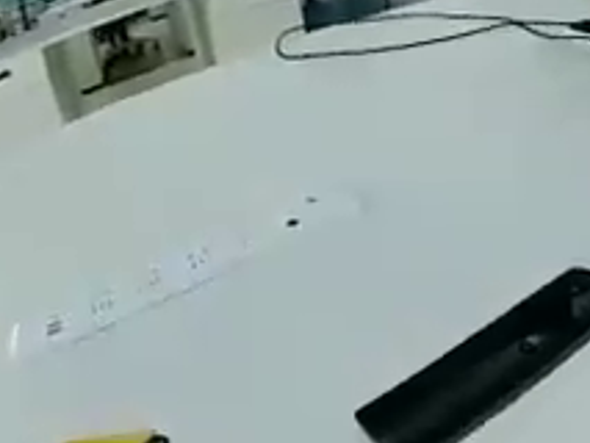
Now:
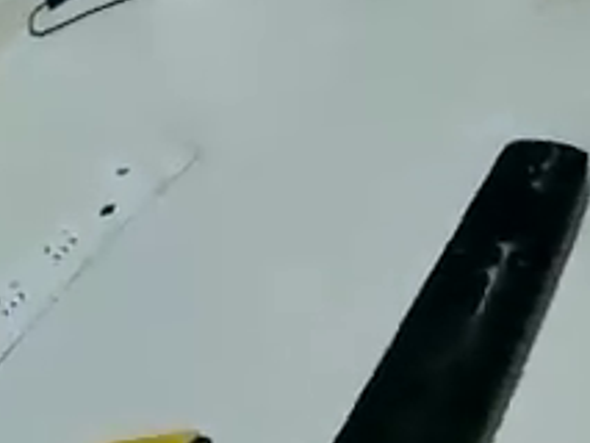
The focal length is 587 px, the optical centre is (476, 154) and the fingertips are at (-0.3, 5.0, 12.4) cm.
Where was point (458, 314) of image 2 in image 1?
[473, 368]
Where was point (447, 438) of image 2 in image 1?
[430, 432]
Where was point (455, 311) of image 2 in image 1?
[472, 367]
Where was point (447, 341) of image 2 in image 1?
[458, 383]
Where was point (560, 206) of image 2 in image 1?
[584, 323]
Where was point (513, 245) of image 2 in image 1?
[538, 338]
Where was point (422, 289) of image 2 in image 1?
[459, 345]
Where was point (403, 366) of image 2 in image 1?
[425, 385]
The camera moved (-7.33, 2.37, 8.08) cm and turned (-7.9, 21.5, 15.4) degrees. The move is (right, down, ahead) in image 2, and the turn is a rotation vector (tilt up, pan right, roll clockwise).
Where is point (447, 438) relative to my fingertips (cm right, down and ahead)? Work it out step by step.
Same point in image 1: (430, 432)
Lens distortion: large, but it has little effect on this depth
Corrected for the turn = (430, 432) rotated by (7.9, -21.5, -15.4) degrees = (273, 388)
Disparity in x = 273 − 447 = -174 px
Pixels from centre = 273 − 476 = -203 px
Depth = (focal length × move right − pixels from centre × move ahead) / disparity = (587 × (-7.33) − (-203) × 8.08) / (-174) = (-4302.71 − (-1640.24)) / (-174) = -2662.47 / (-174) = 15.3 cm
Right of the camera ≈ -0.8 cm
Down from the camera ≈ 8.1 cm
From the fingertips = (right, down, depth) − fingertips = (-0.8, 8.1, 15.3) − (-0.3, 5.0, 12.4) = (-0.5, 3.1, 2.9) cm
Between the fingers? no
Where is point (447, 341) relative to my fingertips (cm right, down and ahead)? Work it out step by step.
Same point in image 1: (458, 383)
Lens distortion: large, but it has little effect on this depth
Corrected for the turn = (458, 383) rotated by (7.9, -21.5, -15.4) degrees = (287, 332)
Disparity in x = 287 − 447 = -160 px
Pixels from centre = 287 − 476 = -189 px
Depth = (focal length × move right − pixels from centre × move ahead) / disparity = (587 × (-7.33) − (-189) × 8.08) / (-160) = (-4302.71 − (-1527.12)) / (-160) = -2775.59 / (-160) = 17.3 cm
Right of the camera ≈ -0.9 cm
Down from the camera ≈ 5.7 cm
From the fingertips = (right, down, depth) − fingertips = (-0.9, 5.7, 17.3) − (-0.3, 5.0, 12.4) = (-0.6, 0.7, 4.9) cm
Between the fingers? no
